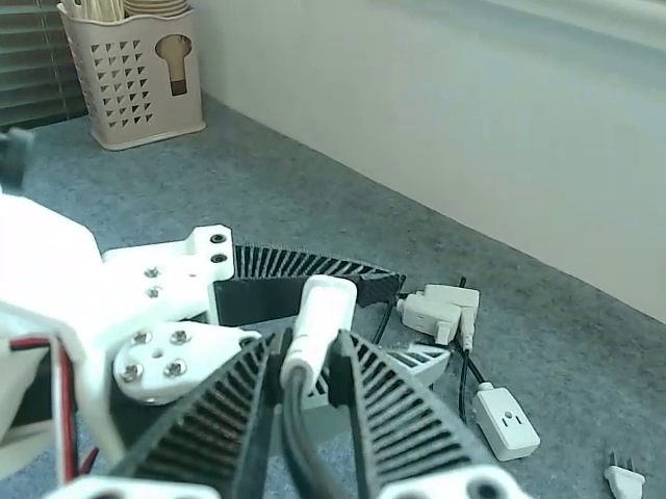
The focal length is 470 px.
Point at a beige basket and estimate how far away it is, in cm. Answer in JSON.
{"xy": [137, 108], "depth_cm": 63.1}
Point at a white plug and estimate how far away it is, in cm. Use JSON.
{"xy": [510, 434], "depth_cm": 32.5}
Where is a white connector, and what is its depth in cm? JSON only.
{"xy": [329, 296], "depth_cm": 14.0}
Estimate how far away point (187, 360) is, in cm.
12.7
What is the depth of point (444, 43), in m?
0.512
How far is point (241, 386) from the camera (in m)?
0.100
